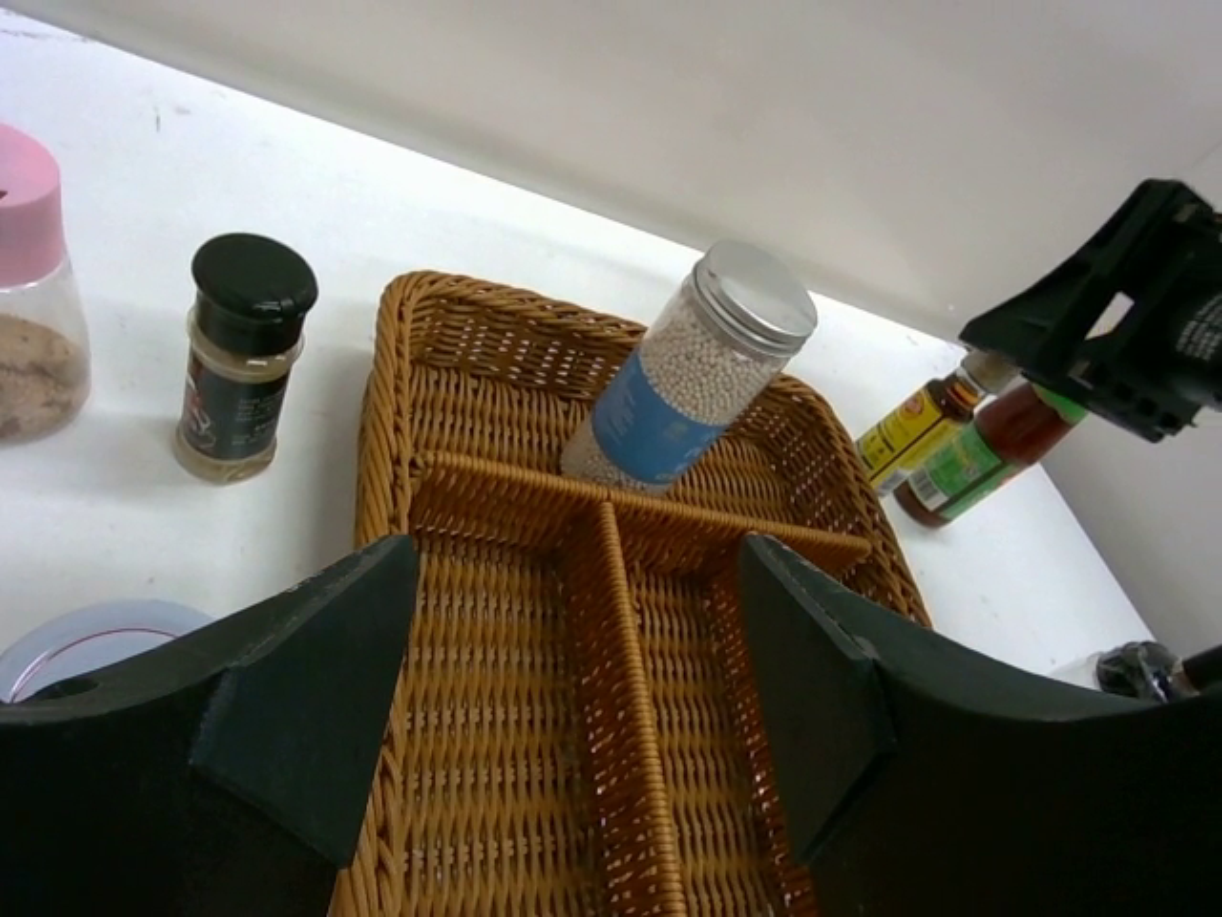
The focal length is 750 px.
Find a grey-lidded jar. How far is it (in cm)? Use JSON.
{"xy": [739, 314], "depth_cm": 30.1}
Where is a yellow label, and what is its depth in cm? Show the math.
Location: (905, 438)
Edges: (885, 417), (921, 461)
Size in pixels = sqrt((921 - 885)**2 + (461 - 417)**2) = 57 px
Actual size ~ 3.7 cm
Distance from the camera = focal length * actual size / size in pixels = 750 * 3.7 / 57 = 48.7 cm
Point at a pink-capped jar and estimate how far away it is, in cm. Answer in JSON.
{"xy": [44, 335], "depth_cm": 26.6}
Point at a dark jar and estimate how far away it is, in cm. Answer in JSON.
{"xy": [256, 287], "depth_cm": 25.7}
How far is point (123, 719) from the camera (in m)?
0.061
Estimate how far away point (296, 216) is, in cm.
44.6
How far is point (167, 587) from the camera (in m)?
0.284
